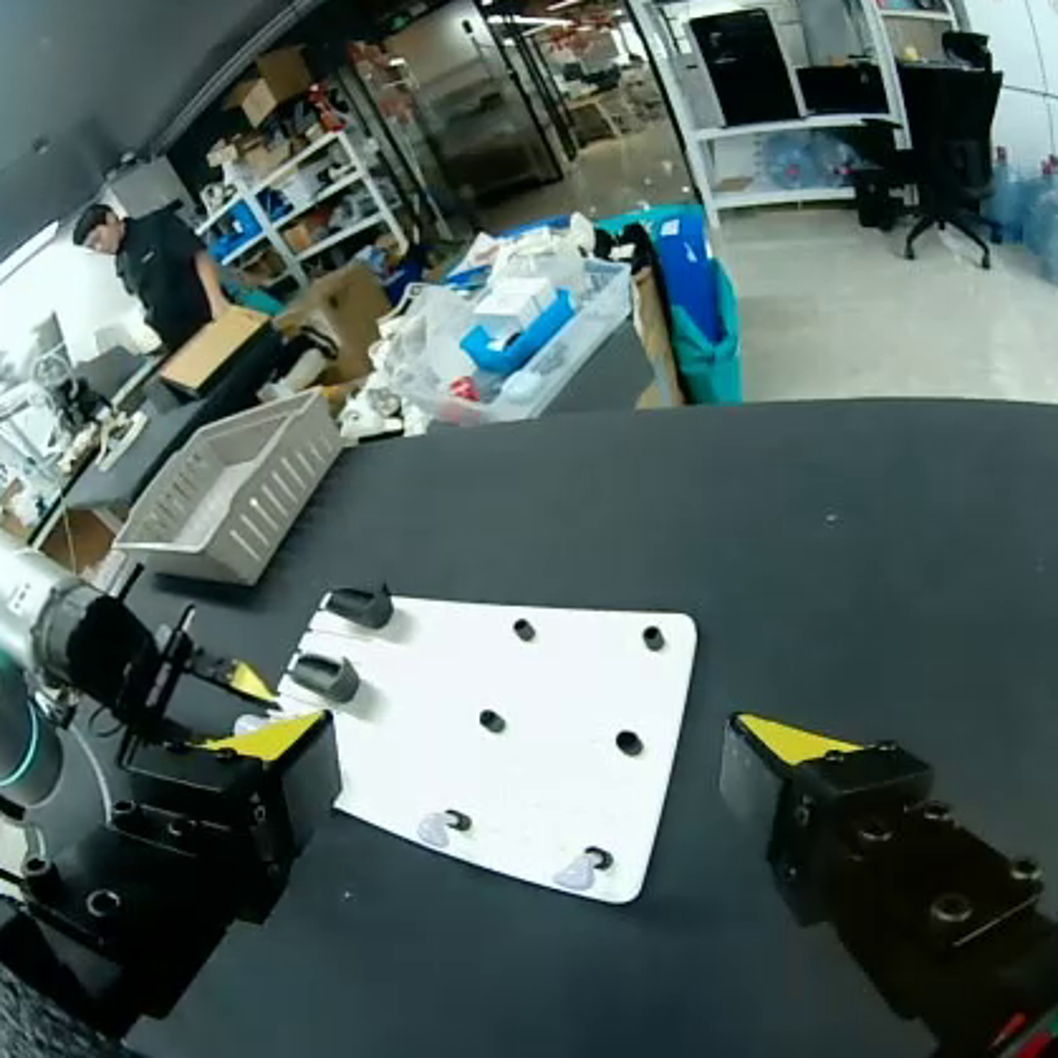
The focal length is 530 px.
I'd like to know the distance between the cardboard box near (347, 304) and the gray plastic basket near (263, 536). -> 258.6 centimetres
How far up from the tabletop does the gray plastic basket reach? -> 8.1 centimetres
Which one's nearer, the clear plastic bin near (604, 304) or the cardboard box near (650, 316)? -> The clear plastic bin
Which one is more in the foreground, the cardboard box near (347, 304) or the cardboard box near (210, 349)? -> The cardboard box near (210, 349)
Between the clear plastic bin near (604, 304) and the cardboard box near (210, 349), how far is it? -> 120.4 centimetres
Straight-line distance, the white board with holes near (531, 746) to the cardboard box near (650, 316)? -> 104.3 centimetres
